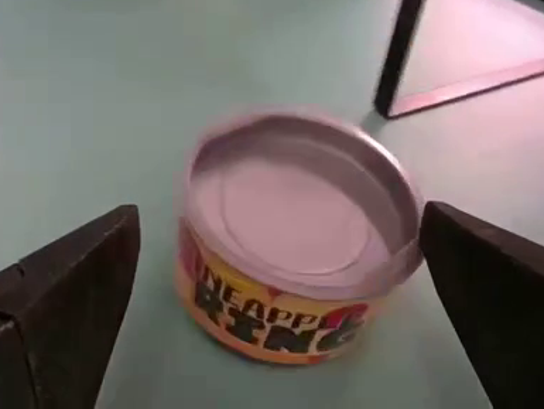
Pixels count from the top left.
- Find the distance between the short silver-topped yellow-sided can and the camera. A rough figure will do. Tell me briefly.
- Depth: 5 inches.
